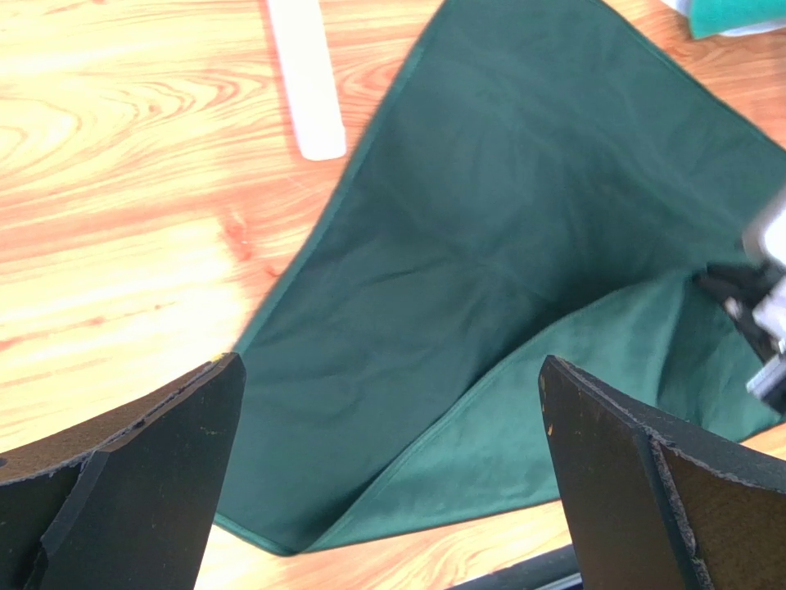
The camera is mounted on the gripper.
Check: the cloth seen at (555, 179) lies to the left of the end effector? Reply YES or NO.
Answer:
NO.
Report the distance the cloth seen at (555, 179) lies ahead of the fingertips along the gripper's heading. Roughly is fine. Don't use digits.
Answer:
Two hundred fifty-one millimetres.
